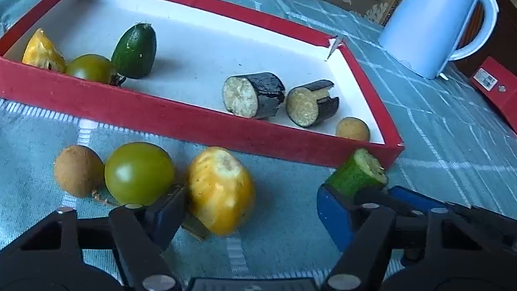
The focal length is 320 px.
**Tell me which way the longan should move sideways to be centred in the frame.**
left

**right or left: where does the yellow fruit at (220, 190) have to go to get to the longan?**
right

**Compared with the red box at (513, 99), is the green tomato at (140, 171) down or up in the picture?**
down

